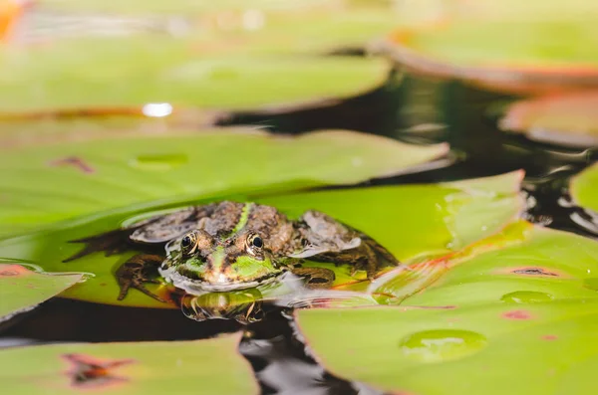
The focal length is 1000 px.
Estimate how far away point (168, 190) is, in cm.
28.9
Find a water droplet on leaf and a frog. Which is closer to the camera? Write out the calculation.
Water droplet on leaf: at (442, 344), depth ≈ 21.0 cm
Frog: at (234, 248), depth ≈ 25.7 cm
Compare the depths: 21.0 < 25.7
Closer to the camera: water droplet on leaf
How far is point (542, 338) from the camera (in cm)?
20.8
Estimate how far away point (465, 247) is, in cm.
25.3
